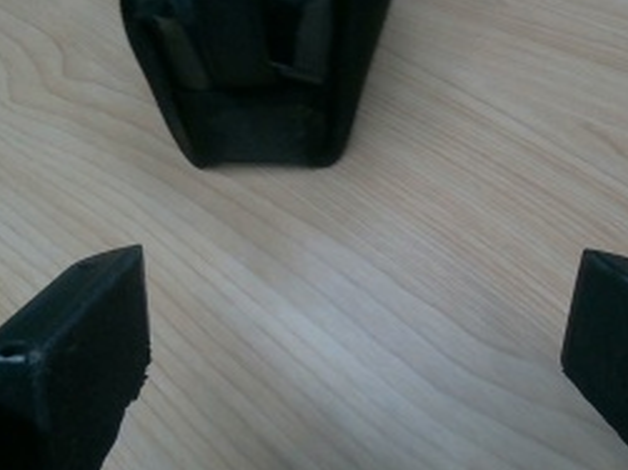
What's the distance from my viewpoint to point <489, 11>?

25.2 centimeters

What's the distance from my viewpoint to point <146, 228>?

18.1 centimeters

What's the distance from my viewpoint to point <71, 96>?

23.3 centimeters

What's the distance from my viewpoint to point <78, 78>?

24.1 centimeters

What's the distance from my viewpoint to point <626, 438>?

8.3 centimeters

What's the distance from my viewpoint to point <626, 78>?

21.4 centimeters

